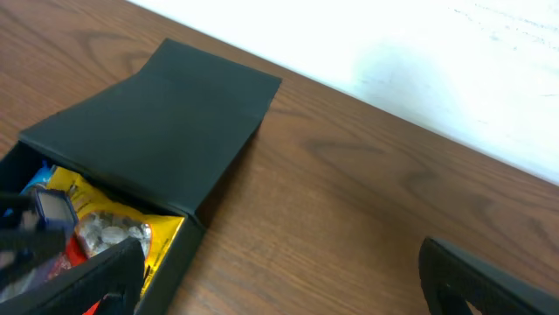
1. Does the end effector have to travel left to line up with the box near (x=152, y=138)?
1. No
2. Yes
2.
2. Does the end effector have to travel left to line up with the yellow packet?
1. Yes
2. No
1.
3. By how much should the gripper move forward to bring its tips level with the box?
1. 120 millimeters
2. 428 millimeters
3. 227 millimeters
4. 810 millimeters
3.
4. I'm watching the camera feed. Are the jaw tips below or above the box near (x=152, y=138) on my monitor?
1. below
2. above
1.
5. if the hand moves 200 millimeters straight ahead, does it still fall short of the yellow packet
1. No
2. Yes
1.
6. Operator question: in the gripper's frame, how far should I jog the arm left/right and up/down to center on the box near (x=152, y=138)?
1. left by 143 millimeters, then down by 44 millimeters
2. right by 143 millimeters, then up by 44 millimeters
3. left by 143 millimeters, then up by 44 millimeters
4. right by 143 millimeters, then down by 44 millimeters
1.
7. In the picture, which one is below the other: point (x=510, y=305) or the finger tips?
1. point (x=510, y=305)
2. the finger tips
1.
